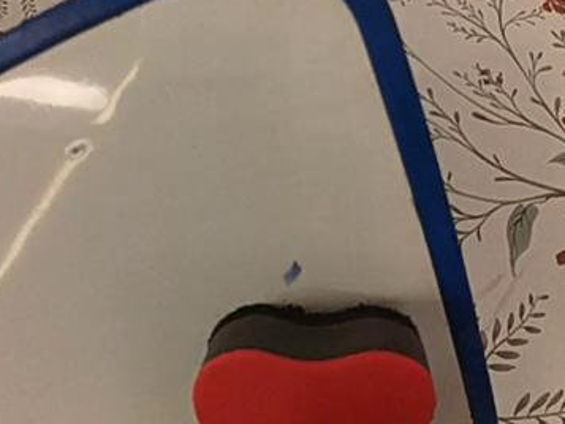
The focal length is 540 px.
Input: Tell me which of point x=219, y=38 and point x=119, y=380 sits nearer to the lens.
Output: That would be point x=219, y=38.
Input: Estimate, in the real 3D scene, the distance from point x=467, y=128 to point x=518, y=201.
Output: They're about 42 millimeters apart.
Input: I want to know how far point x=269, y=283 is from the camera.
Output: Its depth is about 88 millimeters.
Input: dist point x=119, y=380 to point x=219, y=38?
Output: Looks like 66 millimeters.
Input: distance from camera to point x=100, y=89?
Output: Point x=100, y=89 sits about 75 millimeters away.
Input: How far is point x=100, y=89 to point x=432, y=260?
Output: Looks like 61 millimeters.
